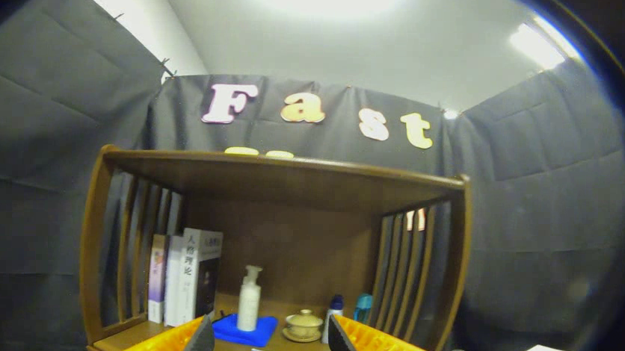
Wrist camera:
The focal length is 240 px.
The blue cloth at (247, 331) to the spot at (112, 75), how far?
a: 256.8 centimetres
b: 484.5 centimetres
c: 136.1 centimetres
d: 72.2 centimetres
c
please estimate depth for the blue cloth at (247, 331)
a: 40.6 centimetres
b: 13.7 centimetres
c: 23.6 centimetres
d: 69.9 centimetres
a
What distance separates the lidded tea bowl at (303, 325) from the camera?
a: 101.4 centimetres
b: 156.8 centimetres
c: 65.6 centimetres
d: 42.4 centimetres
d
